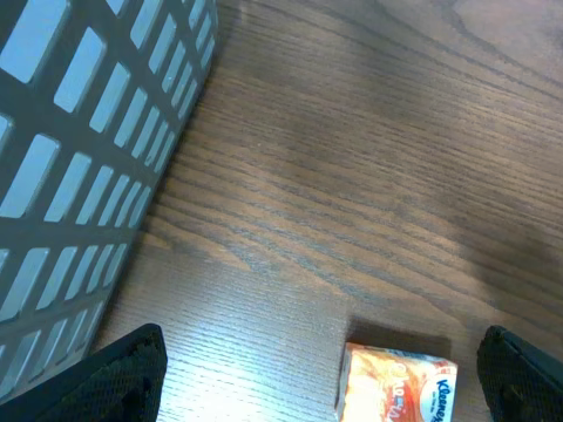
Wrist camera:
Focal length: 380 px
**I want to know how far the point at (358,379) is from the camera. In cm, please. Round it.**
24 cm

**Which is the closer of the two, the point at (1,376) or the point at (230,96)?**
the point at (1,376)

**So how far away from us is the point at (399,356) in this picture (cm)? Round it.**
25 cm

